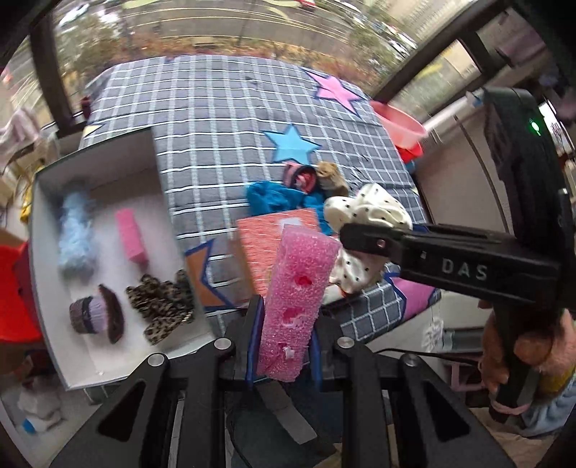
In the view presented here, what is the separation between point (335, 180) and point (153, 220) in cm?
30.3

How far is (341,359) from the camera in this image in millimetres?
72

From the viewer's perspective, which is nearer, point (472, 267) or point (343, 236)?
point (472, 267)

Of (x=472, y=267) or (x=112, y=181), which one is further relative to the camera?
(x=112, y=181)

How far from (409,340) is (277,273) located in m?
1.452

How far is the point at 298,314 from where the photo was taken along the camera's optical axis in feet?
0.270

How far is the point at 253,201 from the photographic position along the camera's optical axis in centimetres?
31.2

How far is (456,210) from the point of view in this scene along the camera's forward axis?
1.170 m

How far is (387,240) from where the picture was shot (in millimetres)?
120

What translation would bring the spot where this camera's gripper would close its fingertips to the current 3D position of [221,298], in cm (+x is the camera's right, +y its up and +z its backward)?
(-8.6, -4.0, -16.8)

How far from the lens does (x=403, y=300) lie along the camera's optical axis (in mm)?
411

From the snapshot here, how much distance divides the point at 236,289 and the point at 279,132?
323 millimetres

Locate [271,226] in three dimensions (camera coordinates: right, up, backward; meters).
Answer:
(-0.010, 0.017, -0.191)

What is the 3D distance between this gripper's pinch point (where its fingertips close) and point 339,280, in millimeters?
50

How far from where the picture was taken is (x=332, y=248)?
0.262 ft

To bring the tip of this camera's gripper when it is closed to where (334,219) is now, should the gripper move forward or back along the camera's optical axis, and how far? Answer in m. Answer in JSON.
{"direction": "forward", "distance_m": 0.035}

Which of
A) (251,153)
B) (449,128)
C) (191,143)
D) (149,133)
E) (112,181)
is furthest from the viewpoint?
(449,128)

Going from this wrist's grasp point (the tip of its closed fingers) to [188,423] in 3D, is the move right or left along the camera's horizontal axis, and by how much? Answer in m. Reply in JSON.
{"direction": "left", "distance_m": 0.025}

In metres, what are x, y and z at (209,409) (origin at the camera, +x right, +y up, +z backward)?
(-0.021, -0.046, -0.047)

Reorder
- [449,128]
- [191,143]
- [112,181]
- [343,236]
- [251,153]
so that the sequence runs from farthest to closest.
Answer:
[449,128]
[251,153]
[191,143]
[112,181]
[343,236]

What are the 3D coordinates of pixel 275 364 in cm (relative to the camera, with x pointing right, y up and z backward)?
(-0.3, -5.2, -8.7)

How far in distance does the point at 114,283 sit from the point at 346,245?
0.978 ft

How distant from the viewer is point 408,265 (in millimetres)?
85

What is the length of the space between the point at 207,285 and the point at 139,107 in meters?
0.387

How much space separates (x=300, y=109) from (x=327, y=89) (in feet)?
0.578

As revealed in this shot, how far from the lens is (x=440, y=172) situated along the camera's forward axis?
122.7 centimetres
